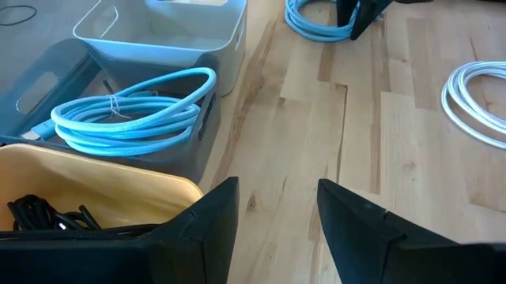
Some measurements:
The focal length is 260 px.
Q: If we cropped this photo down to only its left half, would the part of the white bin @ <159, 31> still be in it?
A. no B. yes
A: B
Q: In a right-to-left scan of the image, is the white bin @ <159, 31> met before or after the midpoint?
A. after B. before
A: A
